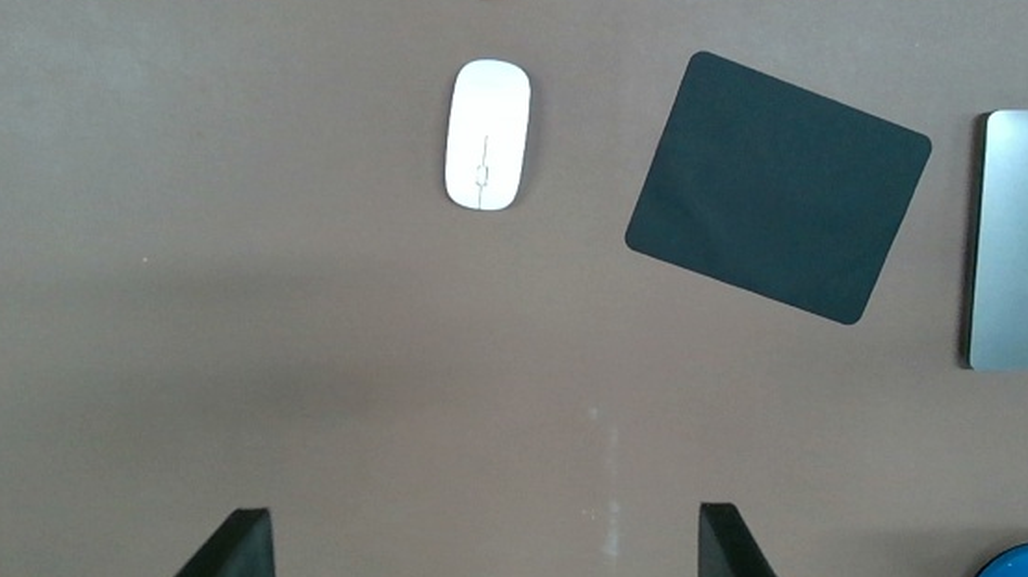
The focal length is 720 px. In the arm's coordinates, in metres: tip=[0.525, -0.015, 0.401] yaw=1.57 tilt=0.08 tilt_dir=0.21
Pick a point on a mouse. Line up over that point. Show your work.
Mouse: pixel (488, 101)
Going straight down, the gripper lands at: (512, 239)
Error right in the image: about -0.015 m
Error up in the image: about 0.108 m
Image right, in the arm's axes = (cos(yaw), sin(yaw)) = (cos(1.57), sin(1.57)) = (0.001, 1.000)
Image up, in the arm's axes = (-sin(yaw), cos(yaw)) = (-1.000, 0.001)
Move = error right * image right + error up * image up = -0.015 * (0.001, 1.000) + 0.108 * (-1.000, 0.001) = (-0.108, -0.015) m
New position = tip + move = (0.525, -0.015) + (-0.108, -0.015) = (0.417, -0.030) m
Distance to move = sqrt((-0.108)^2 + (-0.015)^2) = 0.109 m
Lined up to begin with (within 0.02 m)? 0.109 >= 0.02, so no
